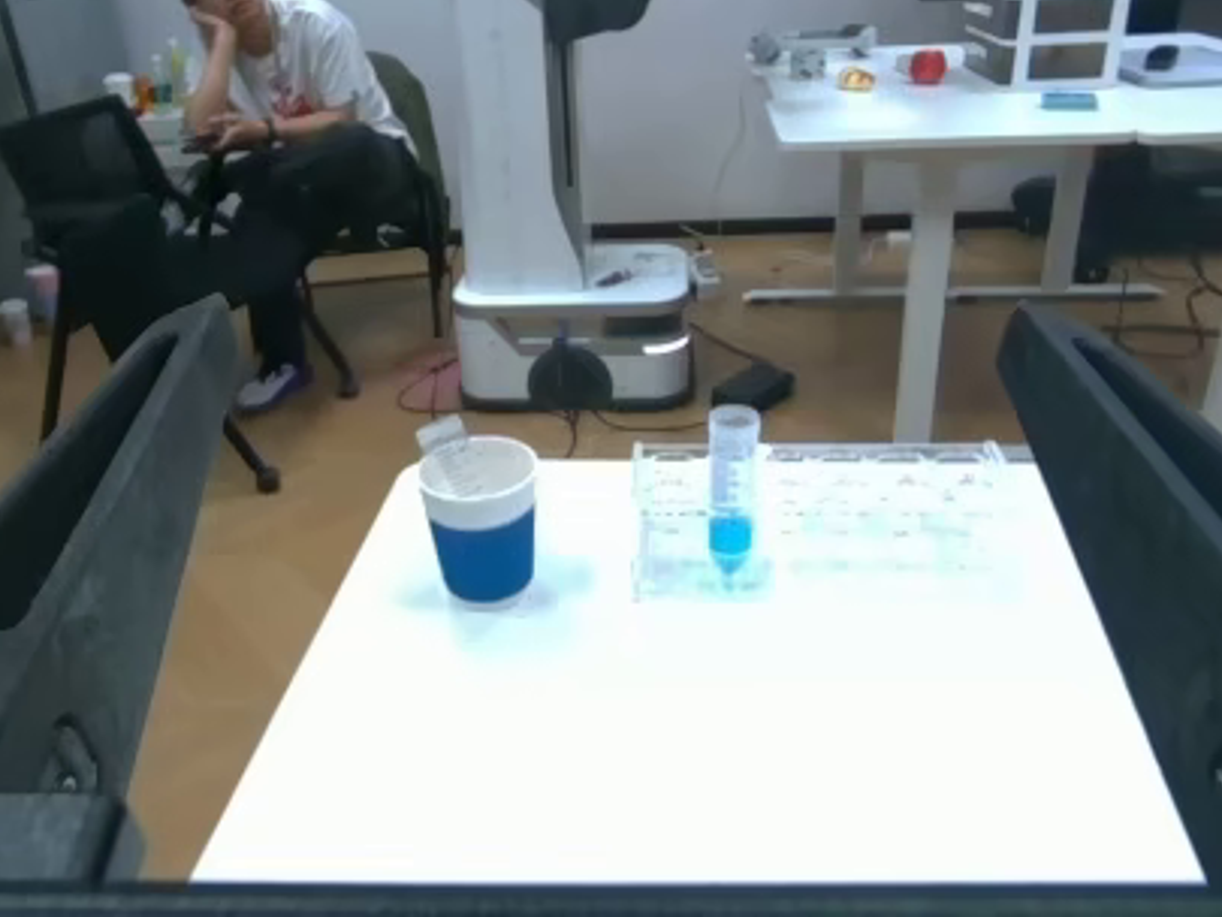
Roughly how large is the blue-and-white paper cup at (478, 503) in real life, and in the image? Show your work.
Physical span ≈ 10.4 cm
Endpoints: (478, 438), (478, 601)
Span in the image = 601 − 438 = 163 px
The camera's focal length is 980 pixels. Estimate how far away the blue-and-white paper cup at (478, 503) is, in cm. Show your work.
Depth = focal length × physical span / span in the image = 980 × 10.4 / 163 = 62.5 cm
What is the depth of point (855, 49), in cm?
253.3
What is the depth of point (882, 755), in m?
0.500
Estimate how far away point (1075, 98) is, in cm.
187.2
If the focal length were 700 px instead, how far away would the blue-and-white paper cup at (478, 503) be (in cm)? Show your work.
Depth = focal length × physical span / span in the image = 700 × 10.4 / 163 = 44.7 cm
